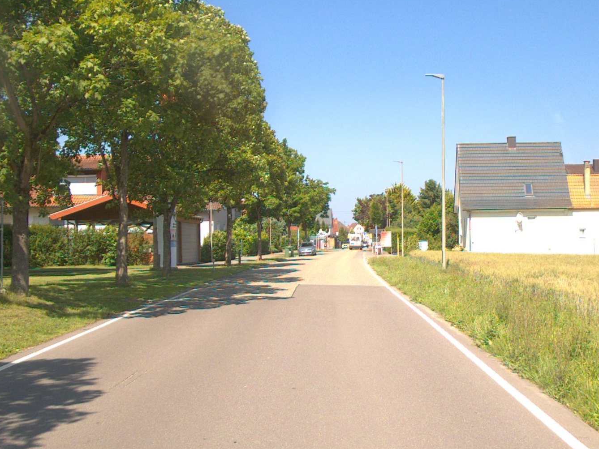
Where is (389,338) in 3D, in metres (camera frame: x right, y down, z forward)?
(1.40, 1.68, 11.15)

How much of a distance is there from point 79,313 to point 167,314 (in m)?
1.79

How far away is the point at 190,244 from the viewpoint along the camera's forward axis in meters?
50.9

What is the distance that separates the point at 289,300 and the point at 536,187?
4946 cm

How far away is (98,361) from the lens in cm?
975

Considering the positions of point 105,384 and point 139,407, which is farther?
point 105,384

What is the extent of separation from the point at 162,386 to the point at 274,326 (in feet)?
16.5

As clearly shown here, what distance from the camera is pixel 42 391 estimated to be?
7936 millimetres

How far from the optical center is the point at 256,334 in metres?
11.8

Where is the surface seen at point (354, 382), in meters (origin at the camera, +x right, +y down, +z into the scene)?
(0.60, 1.64, 7.80)

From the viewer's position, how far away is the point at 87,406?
23.0 ft

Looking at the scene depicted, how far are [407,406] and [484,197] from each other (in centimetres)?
5811

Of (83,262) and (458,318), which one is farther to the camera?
(83,262)

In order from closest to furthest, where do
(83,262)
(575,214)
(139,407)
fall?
(139,407) < (83,262) < (575,214)

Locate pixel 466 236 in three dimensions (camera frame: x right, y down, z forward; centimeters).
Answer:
(1468, 96, 6284)

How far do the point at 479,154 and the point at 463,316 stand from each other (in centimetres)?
5467

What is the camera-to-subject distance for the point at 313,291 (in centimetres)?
2107

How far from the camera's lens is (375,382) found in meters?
7.69

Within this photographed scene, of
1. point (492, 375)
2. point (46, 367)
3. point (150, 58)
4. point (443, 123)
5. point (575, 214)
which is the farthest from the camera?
point (575, 214)

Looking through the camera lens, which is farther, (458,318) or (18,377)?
(458,318)

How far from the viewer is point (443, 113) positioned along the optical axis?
30268 mm

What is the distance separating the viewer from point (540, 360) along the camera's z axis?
831cm

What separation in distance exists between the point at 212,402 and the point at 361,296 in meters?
13.1
